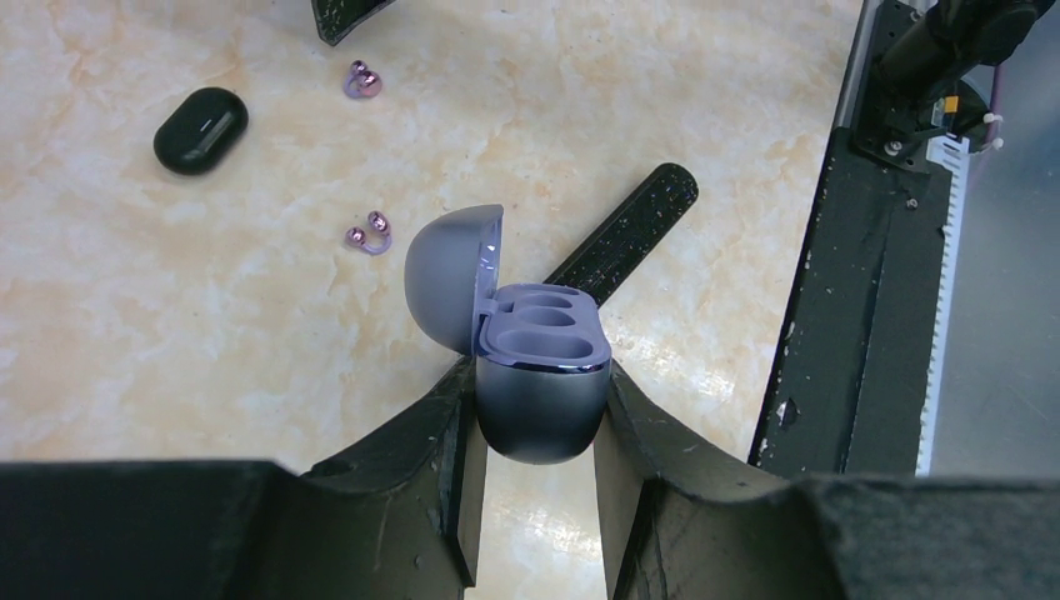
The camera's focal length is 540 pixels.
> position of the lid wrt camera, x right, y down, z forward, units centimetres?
-1.7, -1.0, 10.6
